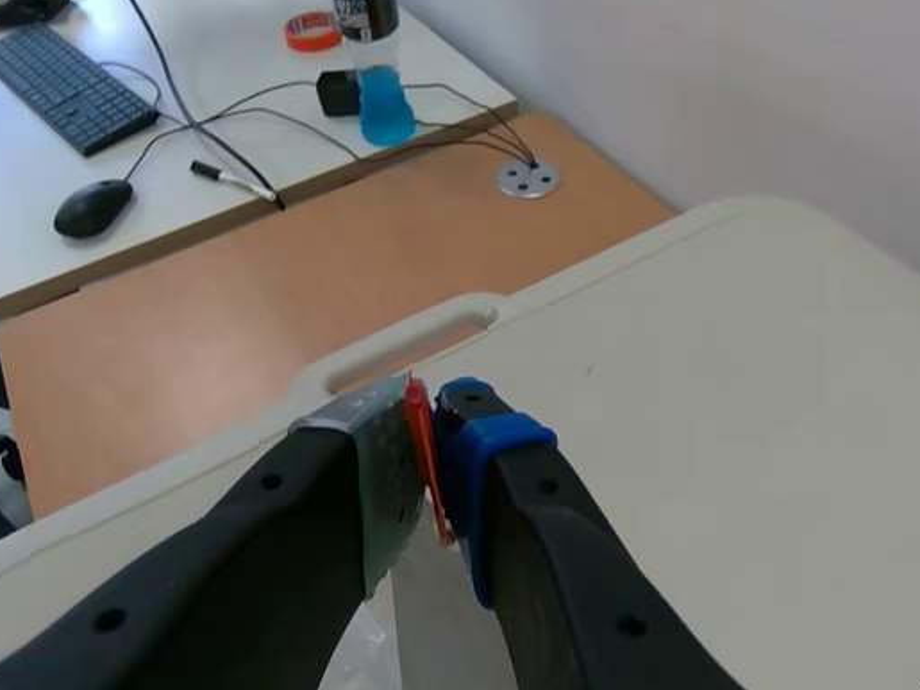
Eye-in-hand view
Question: Width across the blue liquid, please. Use centimetres. Roughly is fine. Just the number.
Answer: 6

Question: The blue liquid length in centimetres? Roughly is fine. Just the number.
Answer: 9

Question: The bottle and the blue liquid: which one is nearer to the camera?
Answer: bottle

Question: Estimate how far the blue liquid at pixel (386,113) lies from the bottle at pixel (367,8) in the physical scene. Use centimetres. Roughly is fine. Just the number.
Answer: 14

